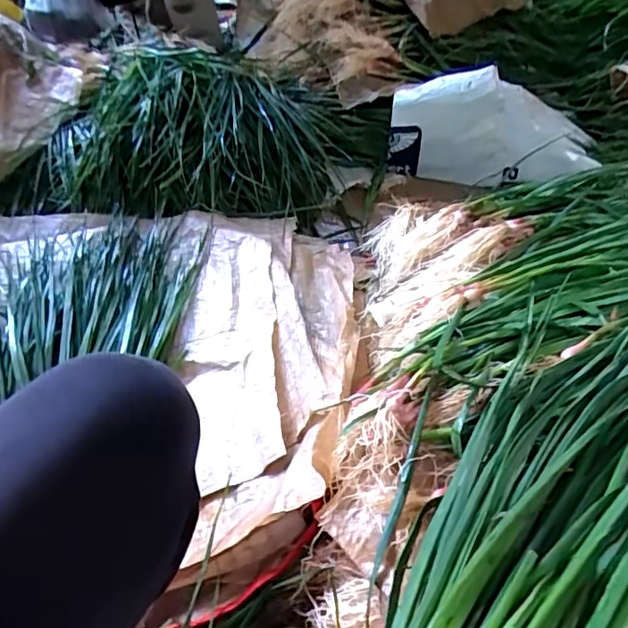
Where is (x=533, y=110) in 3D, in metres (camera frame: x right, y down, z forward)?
(0.494, -0.458, 1.208)

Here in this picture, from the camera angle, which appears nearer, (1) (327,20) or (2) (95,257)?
(2) (95,257)

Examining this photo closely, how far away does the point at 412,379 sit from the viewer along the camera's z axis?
1.741 feet

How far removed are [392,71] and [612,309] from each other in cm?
95.7

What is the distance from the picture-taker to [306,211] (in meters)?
1.077

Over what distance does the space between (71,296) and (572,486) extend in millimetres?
709

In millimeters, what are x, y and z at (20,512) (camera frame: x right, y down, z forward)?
(-162, 109, 297)

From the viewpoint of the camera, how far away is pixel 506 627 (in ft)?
0.992

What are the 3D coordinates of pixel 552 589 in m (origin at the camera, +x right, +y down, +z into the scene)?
(0.145, 0.167, 0.326)

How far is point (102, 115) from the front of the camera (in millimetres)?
957

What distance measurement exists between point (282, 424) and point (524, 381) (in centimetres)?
26.9

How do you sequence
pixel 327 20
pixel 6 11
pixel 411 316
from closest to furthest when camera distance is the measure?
1. pixel 411 316
2. pixel 6 11
3. pixel 327 20

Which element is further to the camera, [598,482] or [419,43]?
[419,43]

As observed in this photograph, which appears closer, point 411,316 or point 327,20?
point 411,316

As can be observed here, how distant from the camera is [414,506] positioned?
1.562 ft

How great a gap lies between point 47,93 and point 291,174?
51.0 centimetres

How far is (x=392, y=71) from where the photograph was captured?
4.265 feet

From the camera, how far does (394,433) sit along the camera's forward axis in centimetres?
49.9

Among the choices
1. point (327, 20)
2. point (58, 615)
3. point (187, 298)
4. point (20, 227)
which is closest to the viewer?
point (58, 615)

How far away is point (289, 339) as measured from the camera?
700 millimetres

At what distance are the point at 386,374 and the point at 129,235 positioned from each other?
0.574m

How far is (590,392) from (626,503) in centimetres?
13.3

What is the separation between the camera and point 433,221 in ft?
2.596
